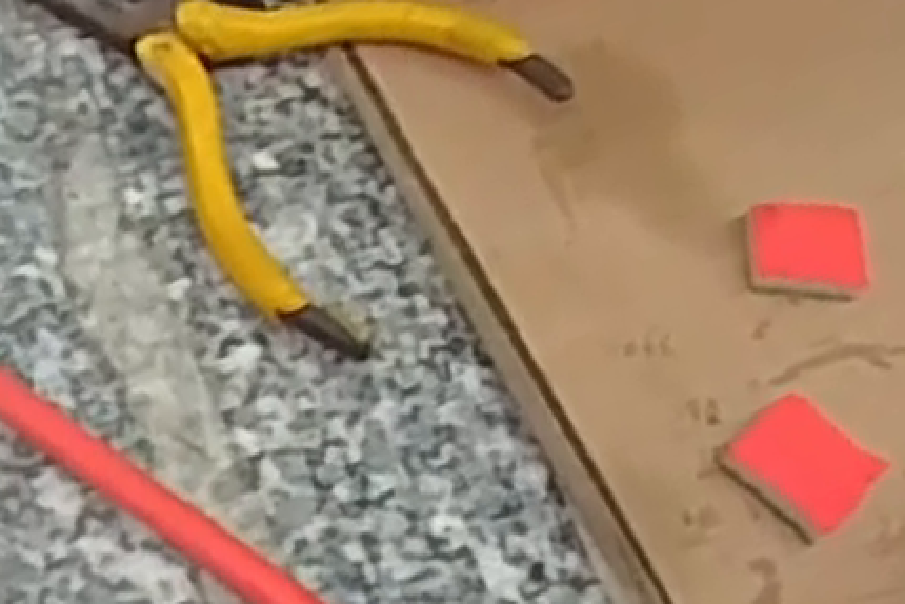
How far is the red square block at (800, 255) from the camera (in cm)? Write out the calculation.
Edges: (747, 251), (868, 251)
Physical span ≈ 2.4 cm
Span in the image = 868 - 747 = 121 px
Focal length ≈ 1560 px
Distance = focal length · physical span / span in the image = 1560 · 2.4 / 121 = 30.9 cm
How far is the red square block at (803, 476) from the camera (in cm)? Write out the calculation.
Edges: (751, 419), (858, 509)
Physical span ≈ 2.5 cm
Span in the image = √((858 - 751)² + (509 - 419)²) = 140 px
Distance = focal length · physical span / span in the image = 1560 · 2.5 / 140 = 27.9 cm
